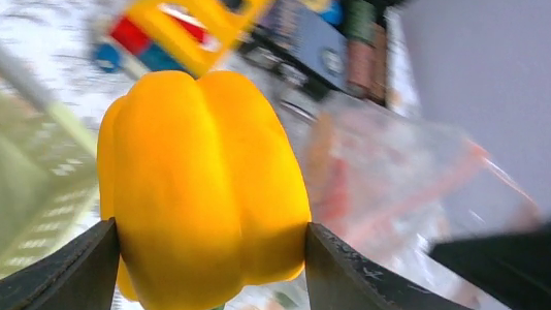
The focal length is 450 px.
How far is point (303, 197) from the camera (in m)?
0.142
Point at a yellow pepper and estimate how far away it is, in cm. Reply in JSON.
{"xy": [203, 196], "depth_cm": 13.1}
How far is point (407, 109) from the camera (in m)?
0.765
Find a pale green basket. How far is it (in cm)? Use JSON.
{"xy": [6, 160], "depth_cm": 34.8}
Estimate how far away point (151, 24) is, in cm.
38.3
